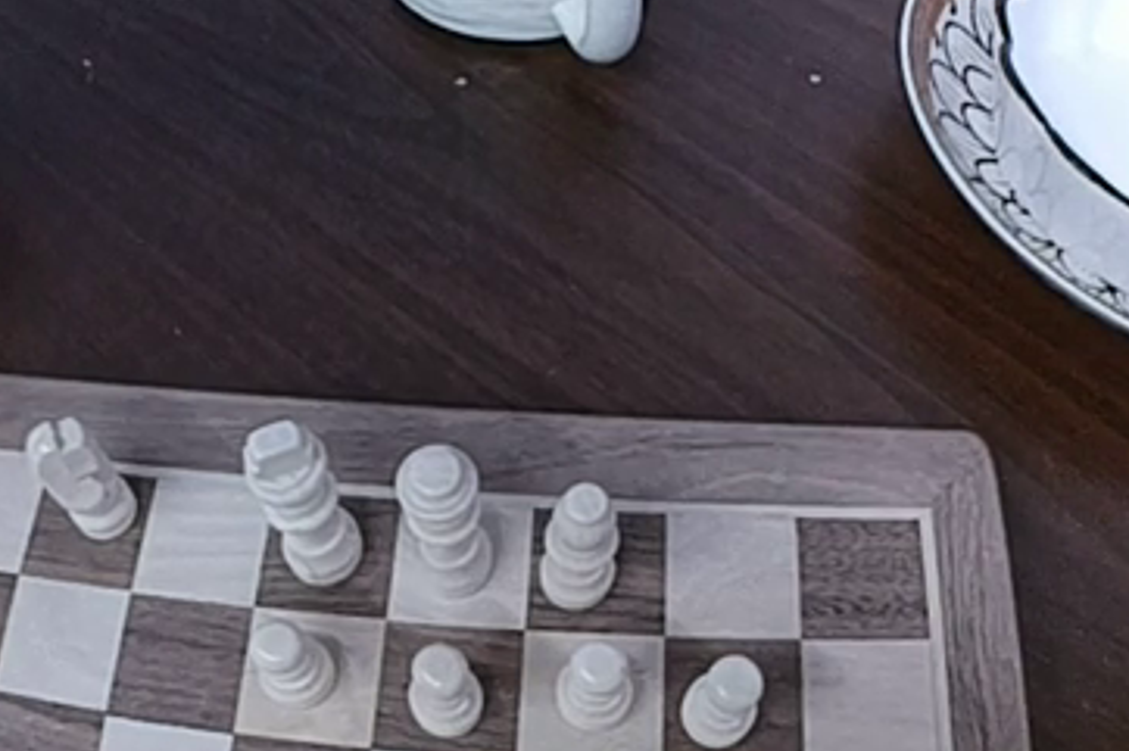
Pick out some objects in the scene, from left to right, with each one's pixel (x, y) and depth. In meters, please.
- white chess piece: [67, 462]; 0.212 m
- white chess piece: [288, 472]; 0.194 m
- white chess piece: [294, 668]; 0.199 m
- white chess piece: [438, 490]; 0.193 m
- white chess piece: [444, 693]; 0.195 m
- white chess piece: [578, 571]; 0.217 m
- white chess piece: [597, 690]; 0.196 m
- white chess piece: [725, 702]; 0.193 m

